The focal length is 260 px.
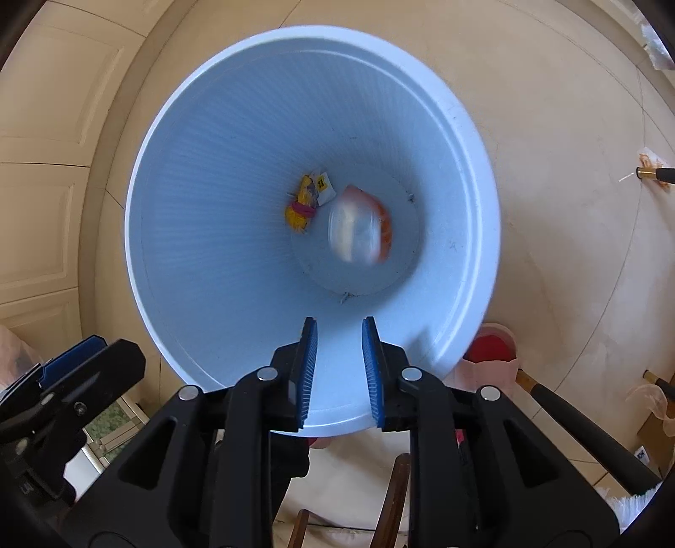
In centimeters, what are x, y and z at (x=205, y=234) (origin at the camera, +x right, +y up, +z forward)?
(-13.7, 2.6, 24.2)

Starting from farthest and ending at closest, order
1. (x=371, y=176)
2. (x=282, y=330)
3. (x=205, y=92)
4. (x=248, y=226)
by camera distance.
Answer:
1. (x=371, y=176)
2. (x=248, y=226)
3. (x=282, y=330)
4. (x=205, y=92)

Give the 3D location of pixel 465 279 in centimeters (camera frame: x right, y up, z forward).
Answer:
(5.3, -0.8, 10.0)

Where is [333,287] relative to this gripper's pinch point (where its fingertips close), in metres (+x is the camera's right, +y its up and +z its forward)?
(-0.010, -0.004, 0.253)

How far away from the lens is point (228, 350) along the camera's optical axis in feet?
0.682

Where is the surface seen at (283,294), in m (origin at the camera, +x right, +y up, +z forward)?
(-0.070, -0.043, 0.321)

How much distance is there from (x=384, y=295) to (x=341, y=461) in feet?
1.341

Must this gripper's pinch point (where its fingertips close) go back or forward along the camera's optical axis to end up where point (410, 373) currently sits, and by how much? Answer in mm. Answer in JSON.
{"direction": "back", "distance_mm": 51}

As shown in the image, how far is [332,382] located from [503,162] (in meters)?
0.355

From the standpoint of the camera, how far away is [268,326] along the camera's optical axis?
10.28 inches

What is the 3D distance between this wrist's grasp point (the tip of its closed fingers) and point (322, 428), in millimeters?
63

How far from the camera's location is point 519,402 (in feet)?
1.038

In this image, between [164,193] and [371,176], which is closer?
[164,193]

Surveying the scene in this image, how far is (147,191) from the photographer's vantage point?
16.2cm

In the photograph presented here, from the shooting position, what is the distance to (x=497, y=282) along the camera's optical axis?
0.326 meters

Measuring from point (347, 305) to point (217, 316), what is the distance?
0.176 m

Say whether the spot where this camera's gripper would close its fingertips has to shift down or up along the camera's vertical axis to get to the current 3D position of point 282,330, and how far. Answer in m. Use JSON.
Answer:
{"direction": "down", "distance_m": 0.038}

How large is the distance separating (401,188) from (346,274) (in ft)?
0.471

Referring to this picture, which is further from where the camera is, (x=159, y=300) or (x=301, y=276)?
(x=301, y=276)

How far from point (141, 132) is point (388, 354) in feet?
2.595

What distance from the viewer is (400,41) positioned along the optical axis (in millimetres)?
313

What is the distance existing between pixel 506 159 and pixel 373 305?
284 millimetres

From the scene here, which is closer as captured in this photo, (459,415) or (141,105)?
(459,415)

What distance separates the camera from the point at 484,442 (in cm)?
4.9

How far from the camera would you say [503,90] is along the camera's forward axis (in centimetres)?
28.1

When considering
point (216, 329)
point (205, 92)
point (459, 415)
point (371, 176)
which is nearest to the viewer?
point (459, 415)

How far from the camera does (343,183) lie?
35.5 centimetres
